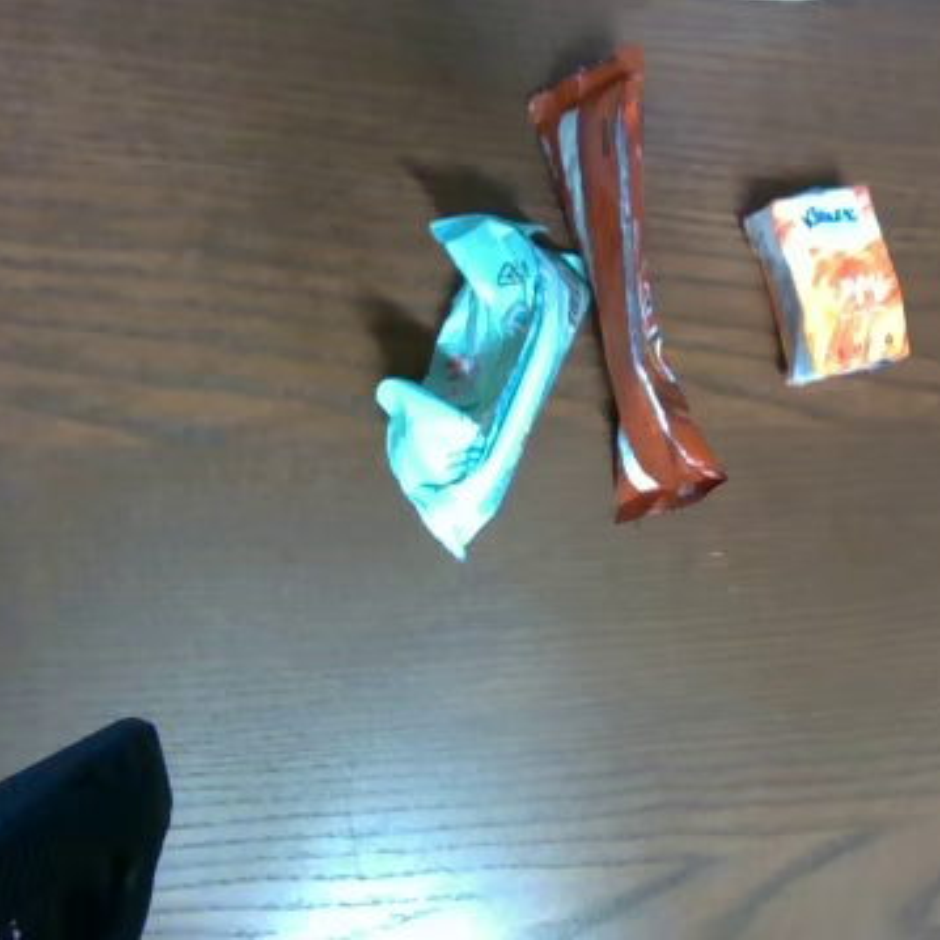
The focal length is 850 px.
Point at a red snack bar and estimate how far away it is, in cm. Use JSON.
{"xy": [624, 286], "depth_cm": 32.1}
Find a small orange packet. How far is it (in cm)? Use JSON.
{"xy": [831, 281], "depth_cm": 33.6}
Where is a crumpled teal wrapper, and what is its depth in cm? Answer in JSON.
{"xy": [483, 386], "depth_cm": 29.4}
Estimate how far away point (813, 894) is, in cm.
36.8
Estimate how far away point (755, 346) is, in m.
0.36
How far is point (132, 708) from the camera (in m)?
0.30
